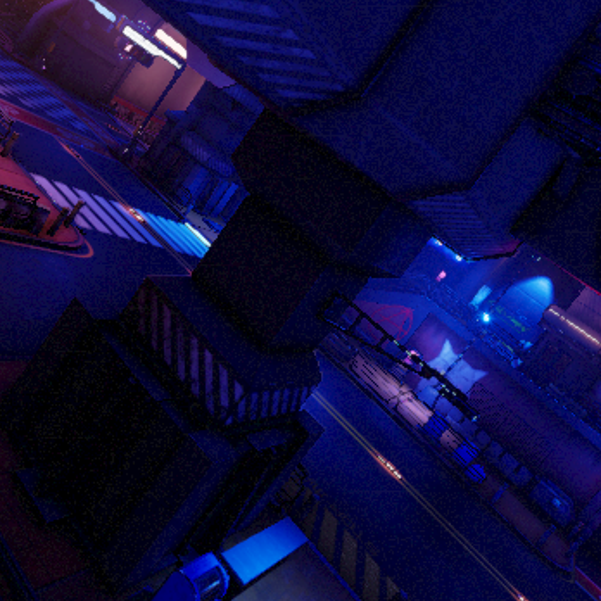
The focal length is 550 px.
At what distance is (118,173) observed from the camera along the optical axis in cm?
3214

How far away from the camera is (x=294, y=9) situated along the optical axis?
17.0ft

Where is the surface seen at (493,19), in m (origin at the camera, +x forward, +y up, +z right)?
(6.70, 3.62, 2.49)

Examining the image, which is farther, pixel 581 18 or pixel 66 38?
pixel 66 38

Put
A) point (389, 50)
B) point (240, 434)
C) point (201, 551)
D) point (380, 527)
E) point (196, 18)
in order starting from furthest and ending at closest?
point (380, 527), point (201, 551), point (240, 434), point (389, 50), point (196, 18)

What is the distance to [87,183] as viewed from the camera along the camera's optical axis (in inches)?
1050

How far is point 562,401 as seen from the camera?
1124 inches

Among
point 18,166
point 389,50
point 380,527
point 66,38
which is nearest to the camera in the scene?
point 389,50

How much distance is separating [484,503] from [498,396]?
7.65 meters

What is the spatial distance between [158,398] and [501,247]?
780cm

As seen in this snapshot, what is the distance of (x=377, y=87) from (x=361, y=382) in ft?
69.2

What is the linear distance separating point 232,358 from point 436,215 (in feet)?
13.5

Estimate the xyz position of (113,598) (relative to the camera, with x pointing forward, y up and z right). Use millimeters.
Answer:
(8988, -4471, -2798)

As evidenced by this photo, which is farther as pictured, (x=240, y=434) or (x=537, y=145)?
(x=240, y=434)

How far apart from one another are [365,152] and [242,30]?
2.61 m

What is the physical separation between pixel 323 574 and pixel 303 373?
5.03m

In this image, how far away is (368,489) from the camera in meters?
18.0

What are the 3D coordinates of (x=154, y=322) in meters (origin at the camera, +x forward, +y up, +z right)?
(10.01, -0.33, -2.54)

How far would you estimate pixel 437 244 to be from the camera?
44599mm

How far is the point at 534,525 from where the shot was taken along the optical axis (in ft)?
81.6

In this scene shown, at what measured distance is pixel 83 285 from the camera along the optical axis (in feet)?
57.6

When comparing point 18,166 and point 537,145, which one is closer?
point 537,145

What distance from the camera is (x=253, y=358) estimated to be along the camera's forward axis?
9.36 meters
